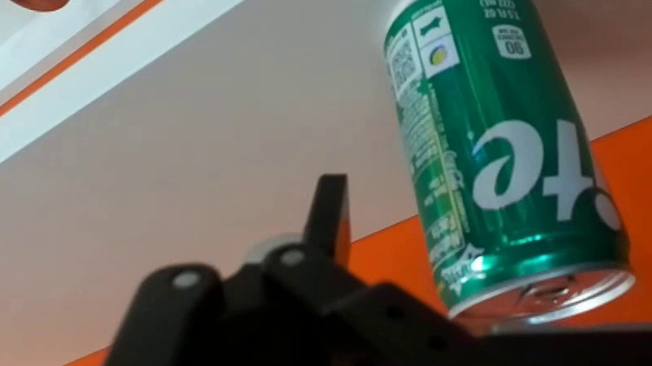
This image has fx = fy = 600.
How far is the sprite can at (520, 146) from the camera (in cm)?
17.3
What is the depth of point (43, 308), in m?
0.39
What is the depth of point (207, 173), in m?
0.28
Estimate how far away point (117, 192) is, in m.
0.28
